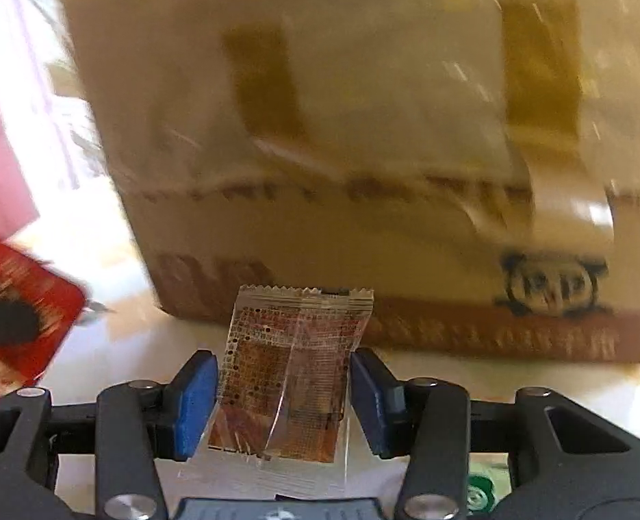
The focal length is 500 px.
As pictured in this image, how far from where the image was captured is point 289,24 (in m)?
0.18

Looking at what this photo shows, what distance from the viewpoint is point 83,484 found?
19.6cm

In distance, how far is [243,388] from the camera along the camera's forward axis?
145 mm

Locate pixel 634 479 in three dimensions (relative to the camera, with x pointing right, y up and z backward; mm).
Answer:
(45, -31, -58)

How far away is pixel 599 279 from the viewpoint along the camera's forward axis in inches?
7.63

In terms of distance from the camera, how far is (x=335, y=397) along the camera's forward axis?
141 millimetres

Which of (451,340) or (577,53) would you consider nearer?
(577,53)

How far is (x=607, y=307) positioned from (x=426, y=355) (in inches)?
3.70

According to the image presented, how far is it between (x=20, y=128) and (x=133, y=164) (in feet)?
1.38

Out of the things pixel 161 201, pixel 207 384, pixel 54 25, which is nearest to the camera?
pixel 207 384

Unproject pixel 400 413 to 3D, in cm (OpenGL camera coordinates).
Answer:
(1.7, -3.1, -10.0)

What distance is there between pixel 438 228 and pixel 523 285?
46mm

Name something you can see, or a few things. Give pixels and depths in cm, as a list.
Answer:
- tall cardboard box (387, 78): 18.2 cm
- red packet (31, 283): 19.1 cm

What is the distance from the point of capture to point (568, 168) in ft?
0.57

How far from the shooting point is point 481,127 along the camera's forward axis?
17.9 cm

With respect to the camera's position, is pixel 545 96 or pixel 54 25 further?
pixel 54 25

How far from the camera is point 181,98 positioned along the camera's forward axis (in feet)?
0.73

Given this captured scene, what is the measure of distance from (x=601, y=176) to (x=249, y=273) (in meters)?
0.18
